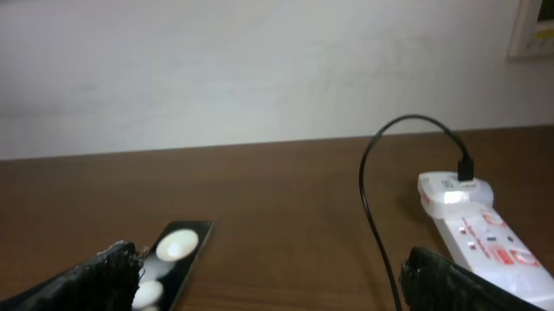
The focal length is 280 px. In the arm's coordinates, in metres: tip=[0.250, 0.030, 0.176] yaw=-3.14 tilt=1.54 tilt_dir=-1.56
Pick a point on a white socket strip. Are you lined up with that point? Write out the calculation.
White socket strip: pixel (487, 250)
Spot straight below the gripper: below the picture
Gap right in the picture ≈ 0.192 m
Gap up in the picture ≈ 0.143 m
Picture right, in the arm's axes = (cos(yaw), sin(yaw)) = (cos(-3.14), sin(-3.14)) = (-1.000, -0.002)
Picture up, in the arm's axes = (-sin(yaw), cos(yaw)) = (0.002, -1.000)
Move = gap right × picture right + gap up × picture up = 0.192 × (-1.000, -0.002) + 0.143 × (0.002, -1.000) = (-0.192, -0.143) m
Target = tip + move = (0.250, 0.030) + (-0.192, -0.143) = (0.058, -0.113) m
Length of the move = √((-0.192)² + (-0.143)²) = 0.239 m
Lined up (within 0.02 m)? 0.239 ≥ 0.02, so no
